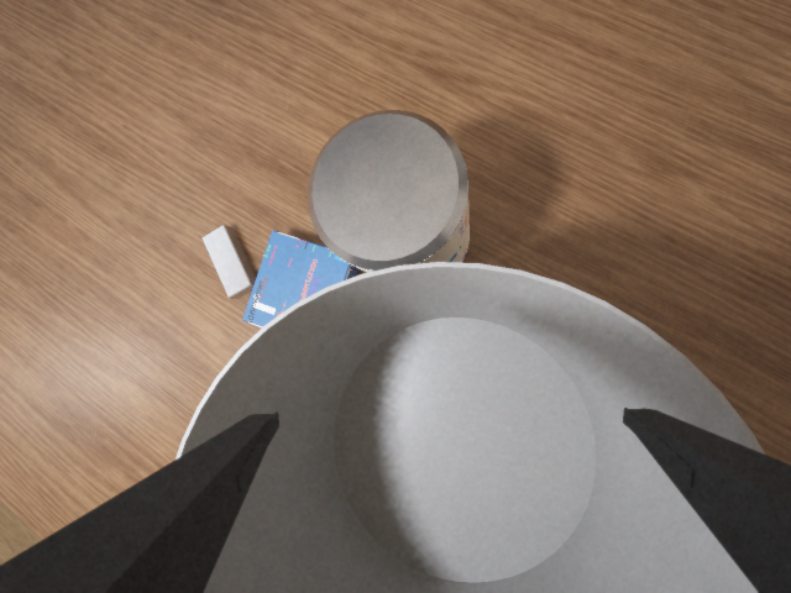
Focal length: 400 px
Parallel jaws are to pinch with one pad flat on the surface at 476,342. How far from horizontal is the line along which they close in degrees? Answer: 90
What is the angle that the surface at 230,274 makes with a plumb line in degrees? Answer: 90
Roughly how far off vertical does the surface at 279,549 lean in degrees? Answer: 5
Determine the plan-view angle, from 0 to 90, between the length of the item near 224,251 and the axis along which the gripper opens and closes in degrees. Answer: 64
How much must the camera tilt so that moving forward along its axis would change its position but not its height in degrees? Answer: 79
